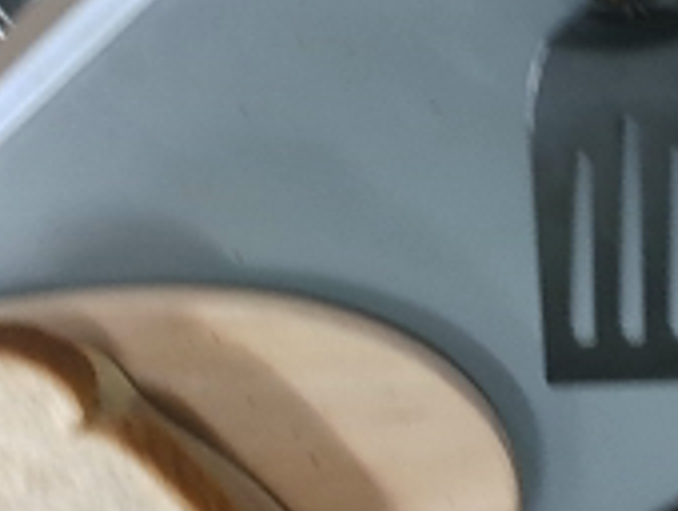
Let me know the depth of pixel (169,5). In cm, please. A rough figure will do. 26
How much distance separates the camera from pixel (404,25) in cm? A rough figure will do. 26
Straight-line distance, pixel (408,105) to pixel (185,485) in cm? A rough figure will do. 9
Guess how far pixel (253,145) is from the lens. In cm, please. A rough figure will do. 28
